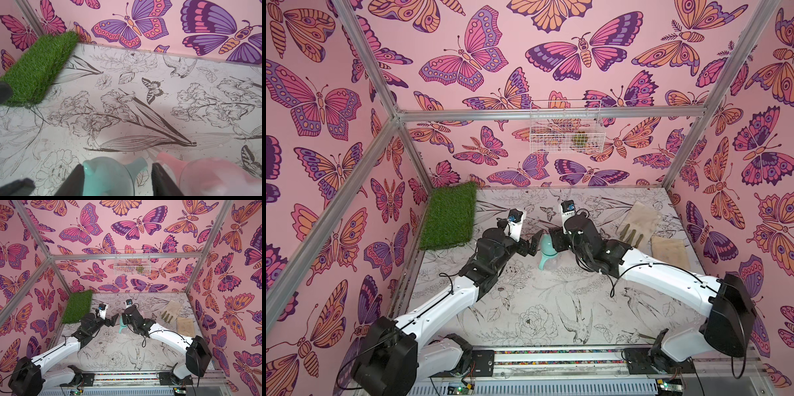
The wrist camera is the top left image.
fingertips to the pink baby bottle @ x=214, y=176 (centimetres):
9.3
